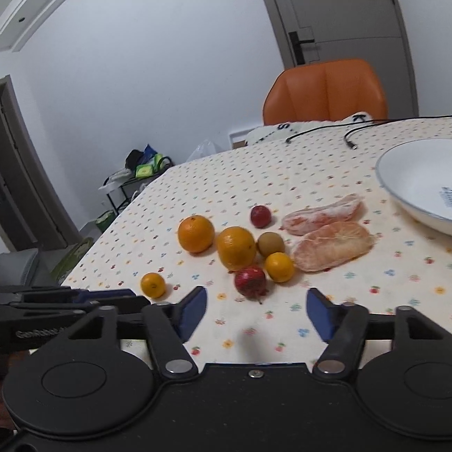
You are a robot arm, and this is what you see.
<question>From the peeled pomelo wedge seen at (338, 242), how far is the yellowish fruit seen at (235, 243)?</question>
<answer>That's roughly 0.087 metres.</answer>
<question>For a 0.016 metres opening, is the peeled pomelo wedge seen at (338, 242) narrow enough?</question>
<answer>no</answer>
